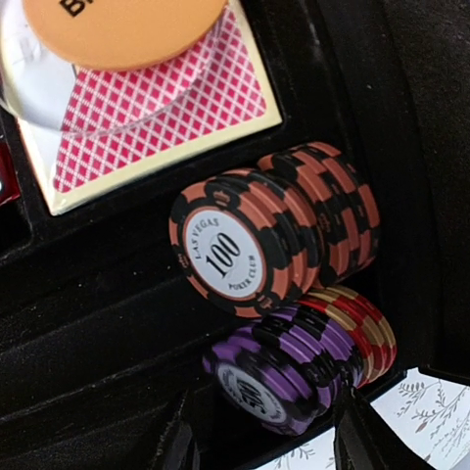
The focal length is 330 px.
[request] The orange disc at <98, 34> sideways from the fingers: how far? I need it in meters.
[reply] Left 0.035 m.
